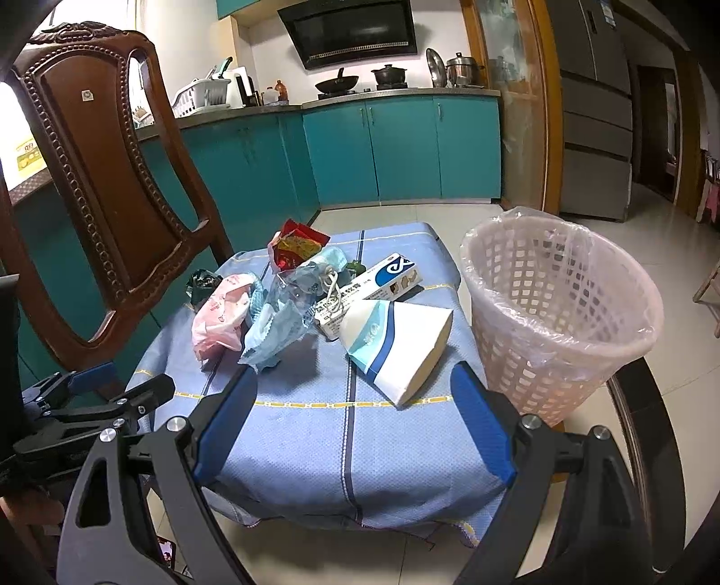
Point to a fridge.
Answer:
[593, 108]

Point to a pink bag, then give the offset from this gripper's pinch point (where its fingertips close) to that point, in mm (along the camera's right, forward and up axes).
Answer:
(218,311), offset (-160, 163, 15)

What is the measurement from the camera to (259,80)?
1.738 m

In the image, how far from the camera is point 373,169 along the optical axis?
1.685m

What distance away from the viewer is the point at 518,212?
355 mm

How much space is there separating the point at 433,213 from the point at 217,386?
5.347ft

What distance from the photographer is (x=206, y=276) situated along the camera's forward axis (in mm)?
390

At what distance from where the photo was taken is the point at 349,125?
1.527 metres

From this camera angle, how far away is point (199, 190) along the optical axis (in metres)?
0.446

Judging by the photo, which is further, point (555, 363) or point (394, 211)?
point (394, 211)

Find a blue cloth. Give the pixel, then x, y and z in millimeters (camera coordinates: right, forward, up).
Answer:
[351, 432], at (-4, 205, -113)

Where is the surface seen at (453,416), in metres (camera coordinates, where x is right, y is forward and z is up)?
(0.078, 0.197, -0.099)

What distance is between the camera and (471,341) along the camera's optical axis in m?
0.258

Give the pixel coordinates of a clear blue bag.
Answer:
(288, 315)

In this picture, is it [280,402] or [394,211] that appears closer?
[280,402]

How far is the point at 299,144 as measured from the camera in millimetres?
1523

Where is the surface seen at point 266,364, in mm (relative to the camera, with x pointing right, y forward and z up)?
(-93, 271, -74)

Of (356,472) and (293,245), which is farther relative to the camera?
(293,245)

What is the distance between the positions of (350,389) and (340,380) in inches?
0.62

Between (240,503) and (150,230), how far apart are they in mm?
394

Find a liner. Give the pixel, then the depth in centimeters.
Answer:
(558, 315), 38.9 centimeters

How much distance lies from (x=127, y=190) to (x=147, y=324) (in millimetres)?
439

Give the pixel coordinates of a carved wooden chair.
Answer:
(104, 180)
